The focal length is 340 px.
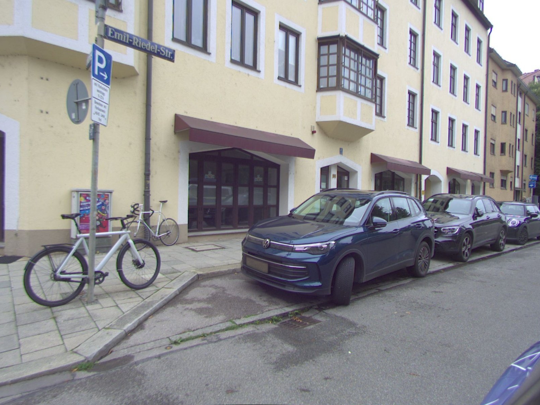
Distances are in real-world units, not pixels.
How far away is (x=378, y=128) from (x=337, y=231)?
12.3 meters

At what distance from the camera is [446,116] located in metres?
21.7

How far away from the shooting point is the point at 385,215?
6271mm

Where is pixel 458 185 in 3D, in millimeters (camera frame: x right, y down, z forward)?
(13257, -1155, 24401)

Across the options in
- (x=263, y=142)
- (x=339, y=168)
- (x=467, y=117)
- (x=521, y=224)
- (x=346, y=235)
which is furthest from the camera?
(x=467, y=117)

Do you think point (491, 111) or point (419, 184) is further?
point (491, 111)

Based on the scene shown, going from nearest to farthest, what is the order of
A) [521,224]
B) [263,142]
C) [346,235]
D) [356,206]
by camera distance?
1. [346,235]
2. [356,206]
3. [263,142]
4. [521,224]

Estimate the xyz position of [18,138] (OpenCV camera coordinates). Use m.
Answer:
(-4.94, -1.21, 6.32)

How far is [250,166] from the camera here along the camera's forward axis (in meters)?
10.9

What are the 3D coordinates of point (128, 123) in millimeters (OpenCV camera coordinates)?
(-3318, -1793, 7681)

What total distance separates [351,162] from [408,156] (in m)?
5.47

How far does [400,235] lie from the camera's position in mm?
5972

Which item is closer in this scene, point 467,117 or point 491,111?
point 467,117

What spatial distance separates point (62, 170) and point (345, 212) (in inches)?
233

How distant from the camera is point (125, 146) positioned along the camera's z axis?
25.2ft

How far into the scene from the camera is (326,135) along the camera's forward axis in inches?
513

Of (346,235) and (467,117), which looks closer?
(346,235)

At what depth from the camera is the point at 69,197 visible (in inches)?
271

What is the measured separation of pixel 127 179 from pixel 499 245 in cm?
1069

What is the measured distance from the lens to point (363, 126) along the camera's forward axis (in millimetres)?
13565

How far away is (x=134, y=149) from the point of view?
7827 millimetres

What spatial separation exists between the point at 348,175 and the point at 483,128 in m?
18.4

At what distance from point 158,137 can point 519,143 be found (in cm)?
4061
